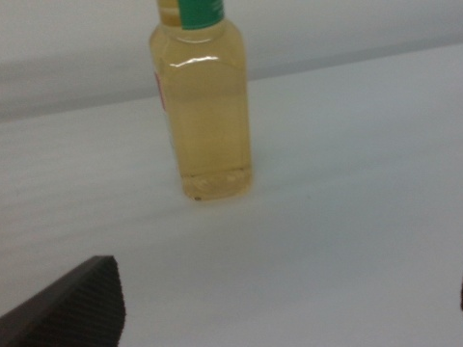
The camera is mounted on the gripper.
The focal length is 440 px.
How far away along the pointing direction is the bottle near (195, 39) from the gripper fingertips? 191 mm.
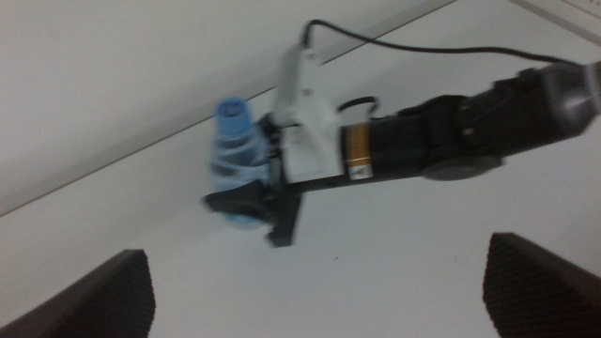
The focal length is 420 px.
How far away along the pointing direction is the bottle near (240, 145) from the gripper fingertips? 280 mm.
